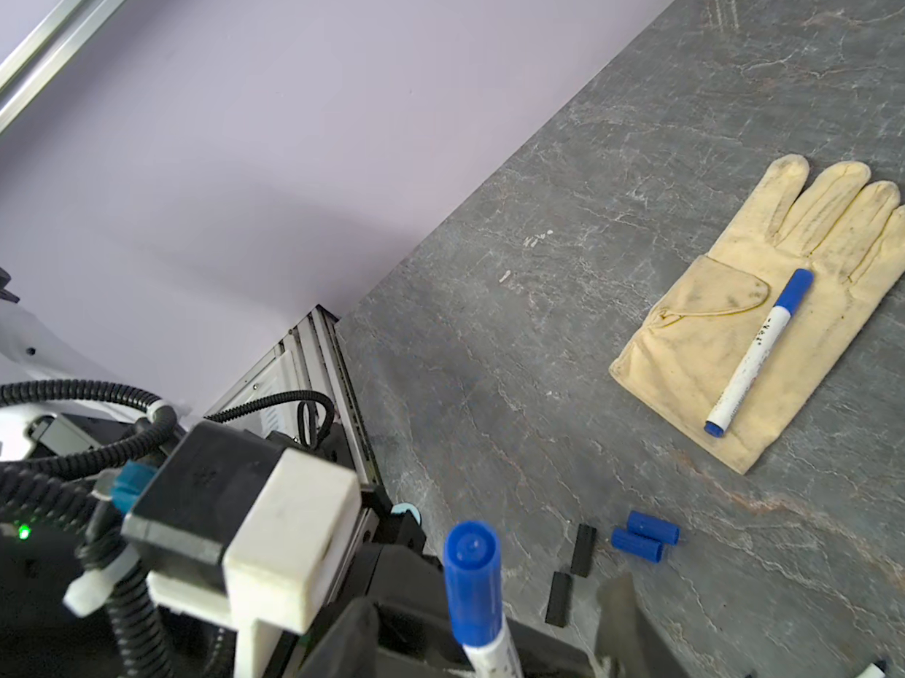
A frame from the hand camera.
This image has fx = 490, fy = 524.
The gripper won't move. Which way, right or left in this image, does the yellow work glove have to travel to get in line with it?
left
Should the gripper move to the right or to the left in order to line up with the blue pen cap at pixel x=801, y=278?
right
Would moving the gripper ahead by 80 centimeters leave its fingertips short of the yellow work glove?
Nope.
